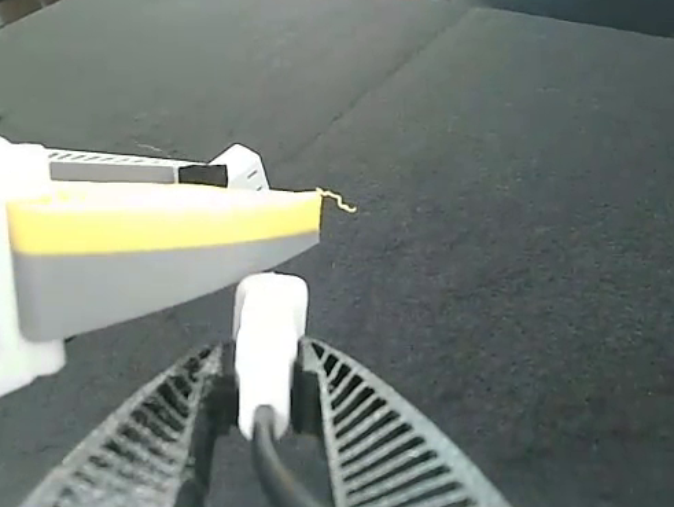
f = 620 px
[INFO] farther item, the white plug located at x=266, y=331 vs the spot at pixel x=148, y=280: white plug located at x=266, y=331
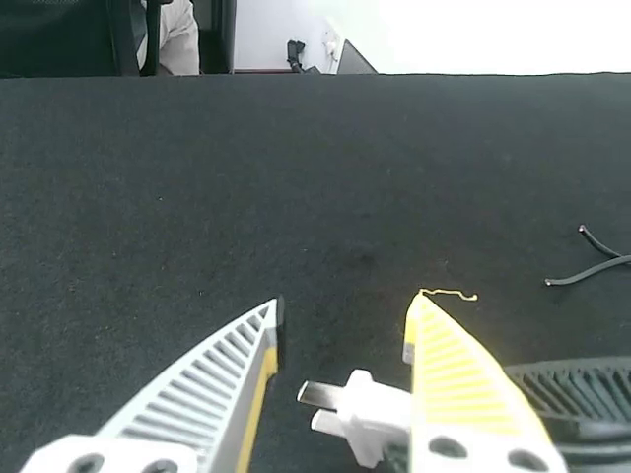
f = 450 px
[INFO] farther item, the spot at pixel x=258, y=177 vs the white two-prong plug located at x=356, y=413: spot at pixel x=258, y=177
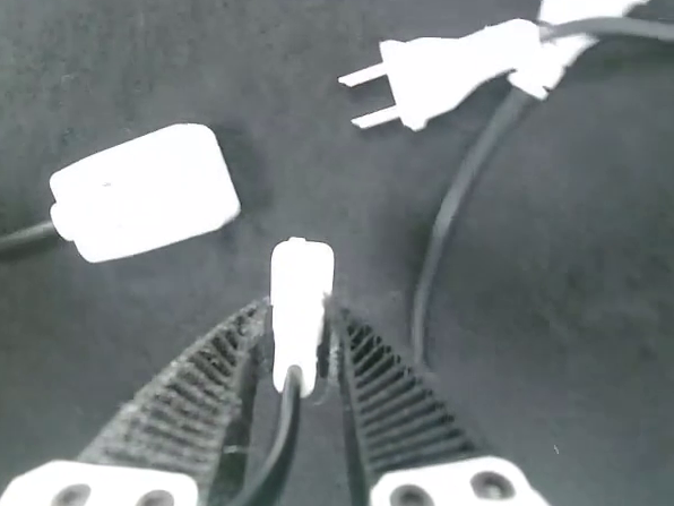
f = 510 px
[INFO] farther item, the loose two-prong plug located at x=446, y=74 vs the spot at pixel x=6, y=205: spot at pixel x=6, y=205
